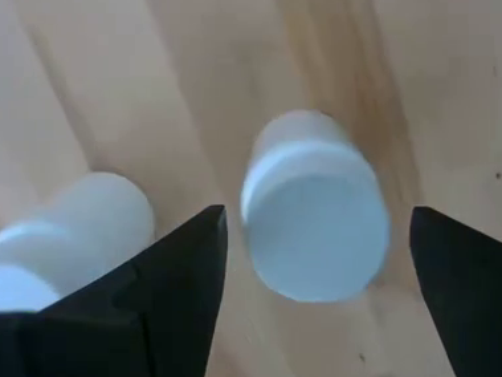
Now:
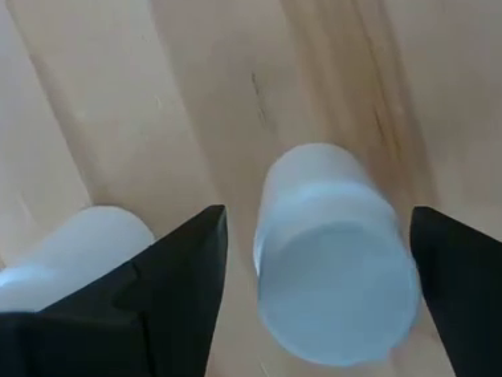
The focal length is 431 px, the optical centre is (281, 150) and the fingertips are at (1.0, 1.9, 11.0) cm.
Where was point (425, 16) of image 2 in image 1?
out of view
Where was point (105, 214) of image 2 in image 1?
[101, 180]
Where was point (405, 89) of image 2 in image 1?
[386, 61]
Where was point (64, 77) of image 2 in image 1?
[61, 54]
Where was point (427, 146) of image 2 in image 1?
[405, 113]
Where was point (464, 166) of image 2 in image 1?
[440, 131]
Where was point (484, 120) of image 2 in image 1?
[458, 88]
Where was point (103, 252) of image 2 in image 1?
[99, 214]
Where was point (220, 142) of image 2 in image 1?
[210, 112]
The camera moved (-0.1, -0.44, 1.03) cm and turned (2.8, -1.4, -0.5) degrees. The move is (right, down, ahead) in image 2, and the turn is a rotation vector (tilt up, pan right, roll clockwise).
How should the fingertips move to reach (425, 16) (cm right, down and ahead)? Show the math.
Same point in image 1: out of view, so can't triangulate
Depth ≈ 15.8 cm
Right of the camera = (x − centre x) × depth ÷ focal length = (425 − 281) × 15.8 ÷ 431 = 5.3 cm
Down from the camera = (y − centre y) × depth ÷ focal length = (16 − 150) × 15.8 ÷ 431 = -4.9 cm
Offset = (right, down, depth) − fingertips = (5.3, -4.9, 15.8) − (1.0, 1.9, 11.0) = (4.3, -6.8, 4.8) cm
Would closing now pinch that exact spot? no
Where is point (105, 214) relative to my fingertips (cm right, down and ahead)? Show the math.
Same point in image 1: (101, 180)
Lens distortion: small
Without the rotation = (101, 180) rotated by (-2.8, 1.4, 0.5) degrees = (112, 199)
Shift in y = 199 − 214 = -15 px
Pixels from centre = 199 − 150 = 49 px
Depth = (focal length × move down − pixels from centre × move ahead) ÷ shift = (431 × (-0.44) − 49 × 1.03) ÷ (-15) = (-189.64 − 50.47) ÷ (-15) = -240.11 ÷ (-15) = 16.0 cm
Right of the camera = (x − centre x) × depth ÷ focal length = (105 − 281) × 16.0 ÷ 431 = -6.5 cm
Down from the camera = (y − centre y) × depth ÷ focal length = (214 − 150) × 16.0 ÷ 431 = 2.4 cm
Offset = (right, down, depth) − fingertips = (-6.5, 2.4, 16.0) − (1.0, 1.9, 11.0) = (-7.5, 0.5, 5.0) cm
Would closing now pinch that exact spot? no
